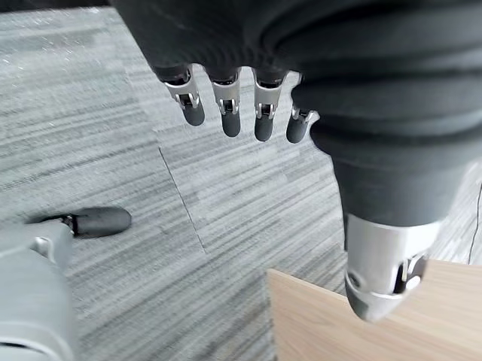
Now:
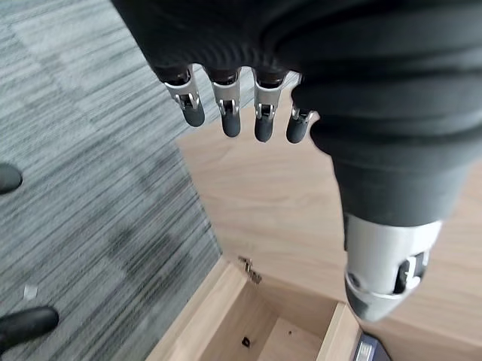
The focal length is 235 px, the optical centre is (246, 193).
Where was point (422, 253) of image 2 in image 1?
on the gripper
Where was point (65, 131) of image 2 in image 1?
[182, 254]
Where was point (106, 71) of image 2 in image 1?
[227, 203]
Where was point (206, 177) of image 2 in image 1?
[289, 323]
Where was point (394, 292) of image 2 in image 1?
on the gripper
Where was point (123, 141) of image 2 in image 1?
[222, 265]
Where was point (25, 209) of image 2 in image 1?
[131, 323]
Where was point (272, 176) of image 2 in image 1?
out of view
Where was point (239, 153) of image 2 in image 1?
[339, 337]
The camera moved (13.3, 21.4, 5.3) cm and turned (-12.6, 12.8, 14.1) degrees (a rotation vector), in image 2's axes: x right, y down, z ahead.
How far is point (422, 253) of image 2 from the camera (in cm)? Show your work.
Same point in image 1: it moves with the camera, so can't triangulate
Depth by eye ~ 6.9 cm
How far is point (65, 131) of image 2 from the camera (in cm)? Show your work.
Same point in image 1: (182, 254)
Lens distortion: small
With the camera's turn undone = (182, 254) rotated by (12.6, -12.8, -14.1) degrees = (137, 225)
Shift in y = 225 - 131 = 94 px
Pixels from centre = 225 - 193 = 32 px
Depth = (focal length * move down - pixels from centre * move ahead) / shift = (235 * 21.4 - 32 * 5.3) / 94 = (5029 - 169.6) / 94 = 4859.4 / 94 = 51.7 cm
